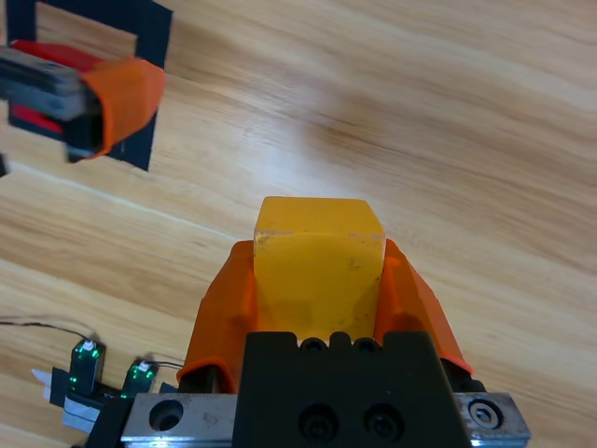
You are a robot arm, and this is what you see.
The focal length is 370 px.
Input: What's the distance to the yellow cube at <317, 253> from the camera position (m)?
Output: 0.123
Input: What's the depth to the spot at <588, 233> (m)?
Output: 0.238
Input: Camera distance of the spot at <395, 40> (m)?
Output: 0.204
